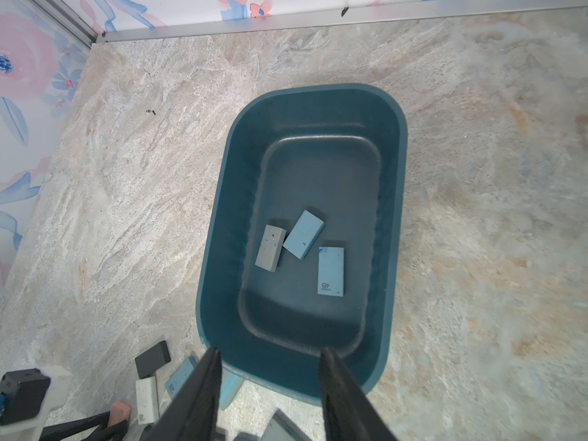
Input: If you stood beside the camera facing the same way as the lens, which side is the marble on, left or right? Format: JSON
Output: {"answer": "right"}
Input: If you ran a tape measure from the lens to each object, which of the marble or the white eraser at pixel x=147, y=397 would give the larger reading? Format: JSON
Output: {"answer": "the white eraser"}
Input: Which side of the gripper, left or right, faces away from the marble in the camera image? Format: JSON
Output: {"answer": "left"}
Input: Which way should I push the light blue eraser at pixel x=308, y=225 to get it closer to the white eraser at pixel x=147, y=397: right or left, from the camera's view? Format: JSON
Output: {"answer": "left"}
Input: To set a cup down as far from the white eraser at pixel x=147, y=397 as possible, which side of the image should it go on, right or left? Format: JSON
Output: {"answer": "right"}
